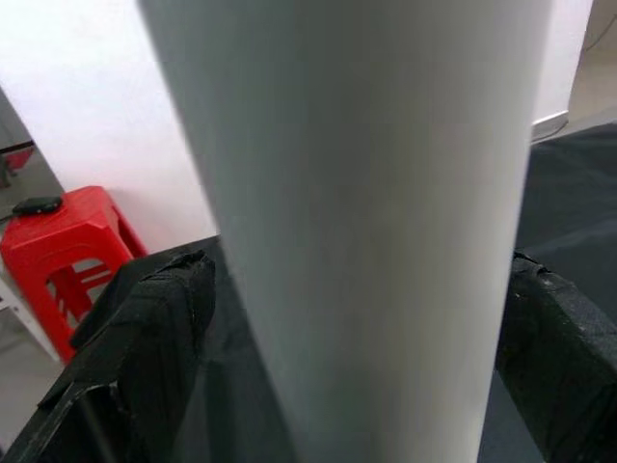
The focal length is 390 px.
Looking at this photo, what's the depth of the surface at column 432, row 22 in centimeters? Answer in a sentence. The surface at column 432, row 22 lies at roughly 4.8 cm from the camera.
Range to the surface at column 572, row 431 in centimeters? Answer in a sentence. The camera sees the surface at column 572, row 431 at a depth of 6.6 cm.
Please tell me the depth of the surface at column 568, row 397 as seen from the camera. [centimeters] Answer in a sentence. Looking through the camera, the surface at column 568, row 397 is about 6.7 cm away.
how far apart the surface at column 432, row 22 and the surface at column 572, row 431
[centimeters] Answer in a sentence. The segment joining the surface at column 432, row 22 and the surface at column 572, row 431 has a length of 6.9 cm.
